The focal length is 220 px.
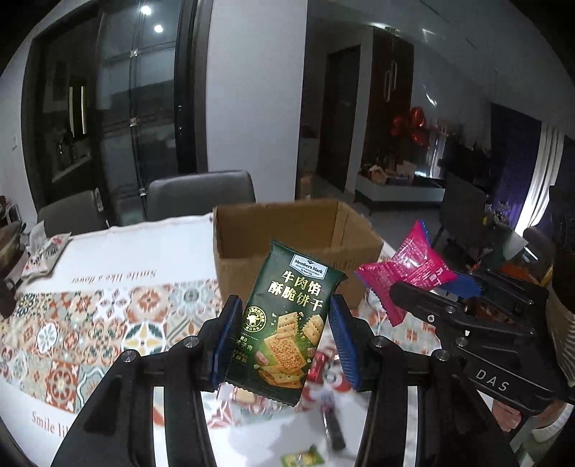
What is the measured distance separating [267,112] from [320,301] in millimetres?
1355

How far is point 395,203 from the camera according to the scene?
2.398 m

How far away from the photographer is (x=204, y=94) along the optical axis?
0.998m

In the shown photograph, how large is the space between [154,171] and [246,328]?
60.49 inches

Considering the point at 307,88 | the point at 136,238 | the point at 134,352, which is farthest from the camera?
the point at 307,88

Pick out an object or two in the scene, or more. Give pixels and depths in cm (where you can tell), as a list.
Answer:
- patterned tile cloth (90, 323)
- dark bar (332, 428): 20.5 cm
- small green candy (302, 458)
- dark green cracker packet (288, 323): 10.7 cm
- open cardboard box (298, 248)

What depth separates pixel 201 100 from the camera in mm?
1013

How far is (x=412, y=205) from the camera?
246.2cm

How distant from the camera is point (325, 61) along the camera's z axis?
8.400 ft

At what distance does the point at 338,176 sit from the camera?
2979 mm

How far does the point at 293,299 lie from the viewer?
11.2cm

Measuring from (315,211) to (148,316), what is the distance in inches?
14.32

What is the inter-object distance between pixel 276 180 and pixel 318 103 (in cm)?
249.3

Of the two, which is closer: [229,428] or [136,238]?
[229,428]

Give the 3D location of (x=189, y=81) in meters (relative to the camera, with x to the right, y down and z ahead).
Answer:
(-0.574, -0.979, 0.971)

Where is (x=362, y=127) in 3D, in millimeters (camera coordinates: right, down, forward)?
(910, -1369, 2212)

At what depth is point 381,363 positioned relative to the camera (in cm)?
6.5

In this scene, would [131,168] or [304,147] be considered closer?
[131,168]
